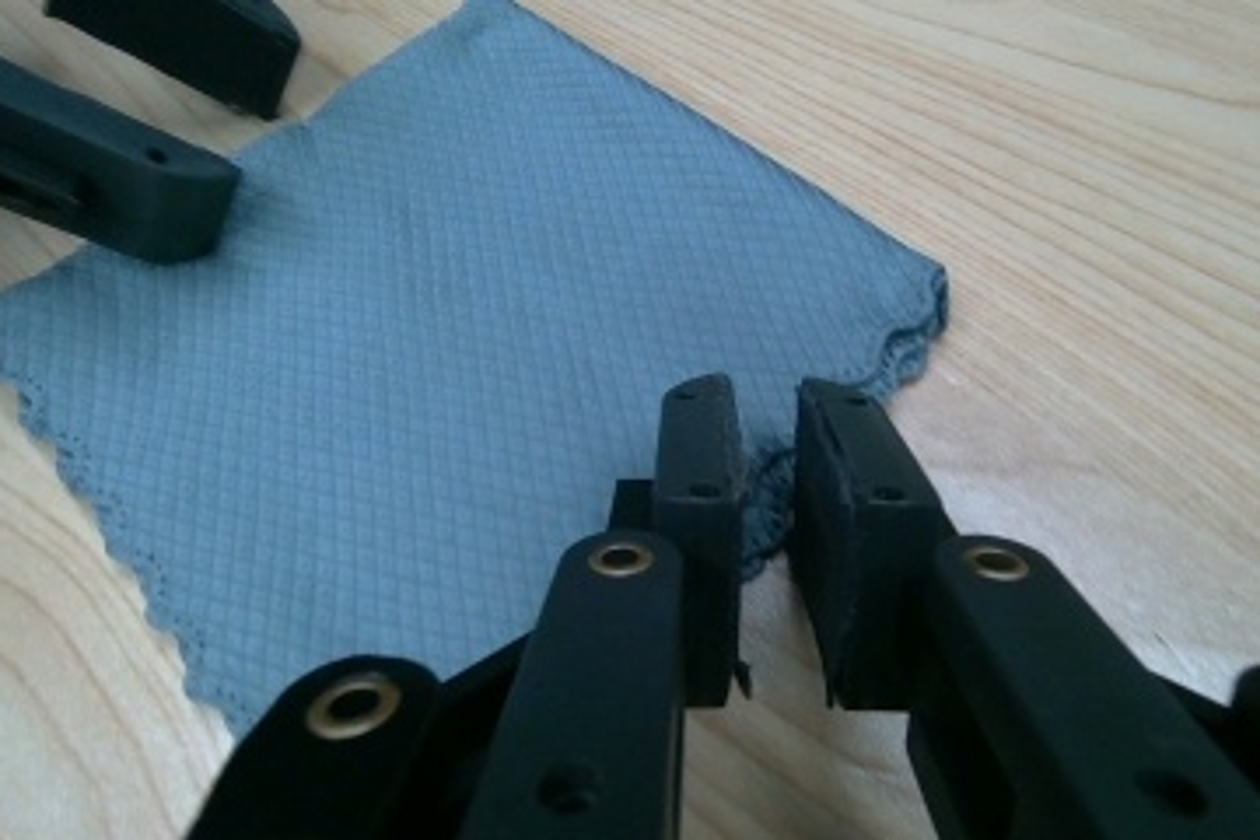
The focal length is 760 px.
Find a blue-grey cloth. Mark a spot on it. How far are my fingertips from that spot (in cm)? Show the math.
Where the fingertips would meet: at (762, 464), depth ≈ 11.2 cm
Blue-grey cloth: at (341, 407), depth ≈ 12.0 cm
Forward = object depth - fingertip depth = 12.0 - 11.2 = 0.8 cm
Right of the fingertips ≈ -6.6 cm
Down from the fingertips ≈ -0.8 cm
Total distance = sqrt(forward^2 + right^2 + down^2) = sqrt(0.8^2 + (-6.6)^2 + (-0.8)^2) = 6.7 cm
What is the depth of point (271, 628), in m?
0.103
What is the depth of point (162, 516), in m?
0.113
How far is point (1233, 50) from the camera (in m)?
0.157
